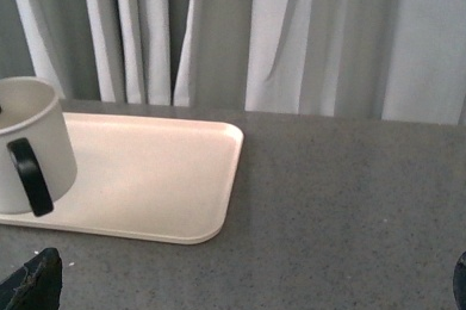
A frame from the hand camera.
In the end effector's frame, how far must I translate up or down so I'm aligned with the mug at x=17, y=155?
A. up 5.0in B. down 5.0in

B

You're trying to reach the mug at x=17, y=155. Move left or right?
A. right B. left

B

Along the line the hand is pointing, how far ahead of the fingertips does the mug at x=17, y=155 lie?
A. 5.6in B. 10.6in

B

